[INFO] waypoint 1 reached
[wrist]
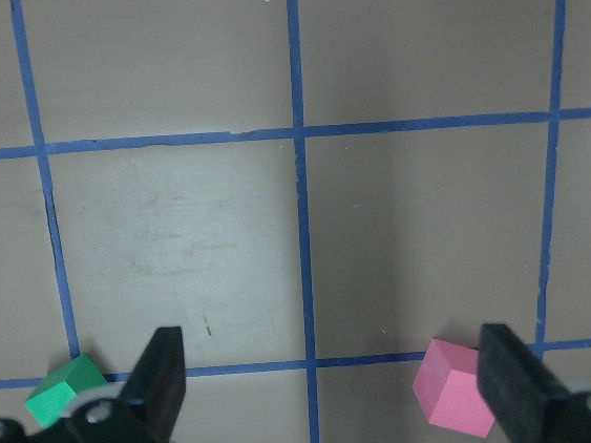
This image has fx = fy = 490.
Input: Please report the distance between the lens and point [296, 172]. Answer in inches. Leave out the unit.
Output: 18.3
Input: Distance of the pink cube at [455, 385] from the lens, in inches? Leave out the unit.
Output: 18.0
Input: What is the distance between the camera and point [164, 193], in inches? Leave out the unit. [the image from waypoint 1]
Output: 18.3
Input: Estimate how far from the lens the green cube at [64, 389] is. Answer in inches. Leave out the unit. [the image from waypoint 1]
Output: 18.0
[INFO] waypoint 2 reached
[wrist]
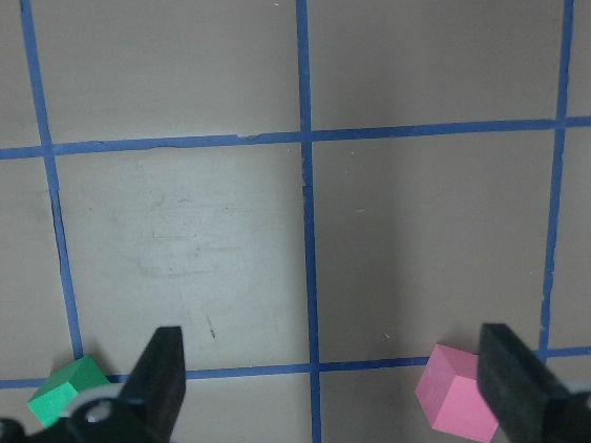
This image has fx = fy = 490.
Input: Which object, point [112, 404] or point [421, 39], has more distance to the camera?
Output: point [421, 39]
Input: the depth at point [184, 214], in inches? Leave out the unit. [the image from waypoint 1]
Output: 18.5
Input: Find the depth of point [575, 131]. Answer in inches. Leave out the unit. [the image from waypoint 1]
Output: 18.2
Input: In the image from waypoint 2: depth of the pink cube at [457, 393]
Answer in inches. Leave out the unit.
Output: 18.0
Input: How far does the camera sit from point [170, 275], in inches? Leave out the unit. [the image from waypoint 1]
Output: 19.1
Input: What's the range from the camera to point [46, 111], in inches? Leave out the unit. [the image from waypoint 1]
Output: 17.5
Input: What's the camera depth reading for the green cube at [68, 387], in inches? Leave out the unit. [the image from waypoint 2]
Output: 18.0
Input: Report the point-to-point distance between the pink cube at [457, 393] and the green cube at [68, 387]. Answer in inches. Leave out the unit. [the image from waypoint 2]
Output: 14.2
